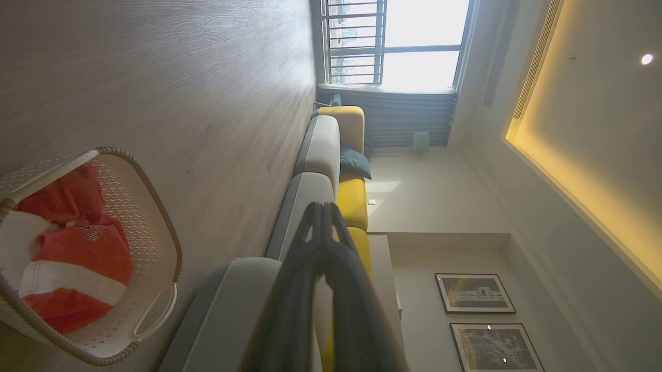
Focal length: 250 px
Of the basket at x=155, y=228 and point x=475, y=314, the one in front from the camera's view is the basket at x=155, y=228.
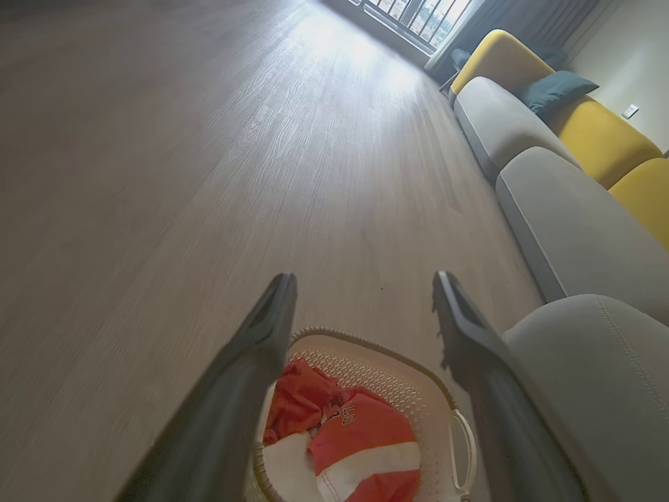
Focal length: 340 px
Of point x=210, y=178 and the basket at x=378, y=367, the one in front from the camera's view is the basket at x=378, y=367.
